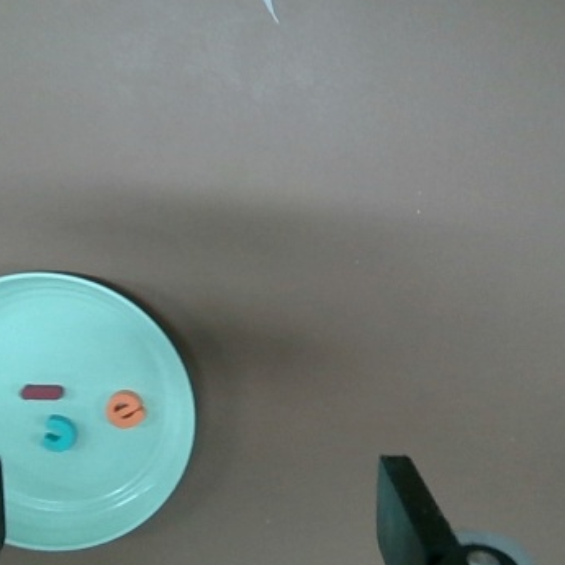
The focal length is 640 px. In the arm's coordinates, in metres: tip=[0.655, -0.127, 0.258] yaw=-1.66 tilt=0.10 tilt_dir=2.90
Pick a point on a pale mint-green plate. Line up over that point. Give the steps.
Pale mint-green plate: at (36, 328)
Where the gripper would land: (223, 246)
Offset right in the image ≈ -0.128 m
Offset up in the image ≈ -0.054 m
Image right, in the arm's axes = (cos(yaw), sin(yaw)) = (cos(-1.66), sin(-1.66)) = (-0.089, -0.996)
Image up, in the arm's axes = (-sin(yaw), cos(yaw)) = (0.996, -0.089)
Move = offset right * image right + offset up * image up = -0.128 * (-0.089, -0.996) + (-0.054) * (0.996, -0.089) = (-0.042, 0.132) m
Goal = tip + move = (0.655, -0.127) + (-0.042, 0.132) = (0.613, 0.005) m
Length of the move = sqrt((-0.042)^2 + 0.132^2) = 0.139 m
Lined up already (within 0.02 m)? 0.139 >= 0.02, so no
